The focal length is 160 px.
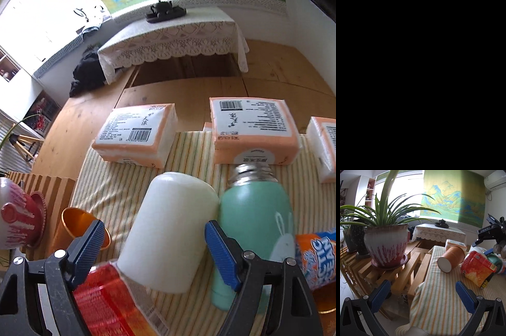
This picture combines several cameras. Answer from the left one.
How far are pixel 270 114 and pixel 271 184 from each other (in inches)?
4.05

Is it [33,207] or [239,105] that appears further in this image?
[33,207]

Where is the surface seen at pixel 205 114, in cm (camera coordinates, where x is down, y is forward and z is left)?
(-22.0, 61.8, -15.8)

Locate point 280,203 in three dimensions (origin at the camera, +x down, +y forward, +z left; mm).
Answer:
(25, 95, -85)

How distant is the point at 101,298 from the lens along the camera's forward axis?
3.67 inches

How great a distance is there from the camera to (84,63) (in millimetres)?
858

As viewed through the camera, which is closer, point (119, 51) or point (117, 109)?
point (117, 109)

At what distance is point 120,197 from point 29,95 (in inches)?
95.61

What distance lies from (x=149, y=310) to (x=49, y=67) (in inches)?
91.03

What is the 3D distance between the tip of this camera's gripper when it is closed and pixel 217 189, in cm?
9.3

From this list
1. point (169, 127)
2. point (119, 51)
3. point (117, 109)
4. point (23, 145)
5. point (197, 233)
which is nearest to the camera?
point (197, 233)

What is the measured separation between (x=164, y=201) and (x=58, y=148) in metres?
1.01

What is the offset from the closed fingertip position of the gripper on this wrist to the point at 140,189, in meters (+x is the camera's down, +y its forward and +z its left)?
(-0.016, 0.086, 0.027)

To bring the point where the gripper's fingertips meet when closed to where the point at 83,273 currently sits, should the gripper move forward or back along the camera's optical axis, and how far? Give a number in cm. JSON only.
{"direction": "back", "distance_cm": 6.4}

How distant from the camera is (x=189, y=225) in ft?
0.38

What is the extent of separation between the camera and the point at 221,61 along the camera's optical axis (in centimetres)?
85.6

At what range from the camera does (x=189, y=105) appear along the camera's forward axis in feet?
2.19

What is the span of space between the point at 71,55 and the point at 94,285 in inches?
78.02

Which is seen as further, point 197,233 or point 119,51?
point 119,51

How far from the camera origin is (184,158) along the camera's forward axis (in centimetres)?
21.4

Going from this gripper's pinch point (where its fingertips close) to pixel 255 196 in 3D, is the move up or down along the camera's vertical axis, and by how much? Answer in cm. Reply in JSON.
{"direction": "up", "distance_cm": 2.5}

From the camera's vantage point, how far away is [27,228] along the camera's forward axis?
0.681ft

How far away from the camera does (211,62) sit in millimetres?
892

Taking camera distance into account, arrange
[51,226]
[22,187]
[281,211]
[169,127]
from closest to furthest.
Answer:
[281,211] < [169,127] < [51,226] < [22,187]

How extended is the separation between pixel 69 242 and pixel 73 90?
140.9cm

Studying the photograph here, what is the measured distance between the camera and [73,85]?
1.08m

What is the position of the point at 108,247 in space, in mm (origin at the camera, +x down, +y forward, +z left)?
(107, 186, 79)
